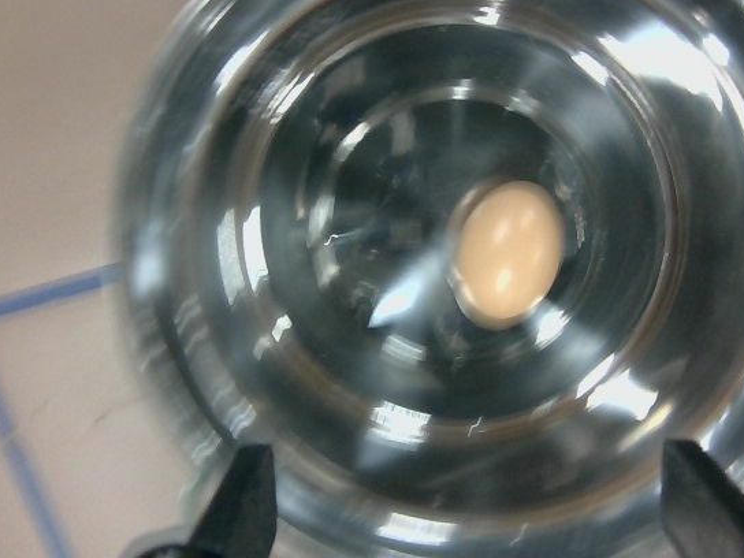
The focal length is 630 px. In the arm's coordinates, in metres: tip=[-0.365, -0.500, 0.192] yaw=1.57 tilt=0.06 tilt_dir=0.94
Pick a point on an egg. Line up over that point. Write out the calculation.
Egg: at (494, 263)
Going straight down, the gripper lands at: (423, 302)
Gap right in the picture ≈ 0.032 m
Gap up in the picture ≈ 0.023 m
Picture right, in the arm's axes = (cos(yaw), sin(yaw)) = (cos(1.57), sin(1.57)) = (0.001, 1.000)
Picture up, in the arm's axes = (-sin(yaw), cos(yaw)) = (-1.000, 0.001)
Move = gap right * picture right + gap up * picture up = 0.032 * (0.001, 1.000) + 0.023 * (-1.000, 0.001) = (-0.023, 0.032) m
Goal = tip + move = (-0.365, -0.500) + (-0.023, 0.032) = (-0.388, -0.468) m
Distance to move = sqrt((-0.023)^2 + 0.032^2) = 0.039 m
Lined up already (within 0.02 m)? 0.039 >= 0.02, so no
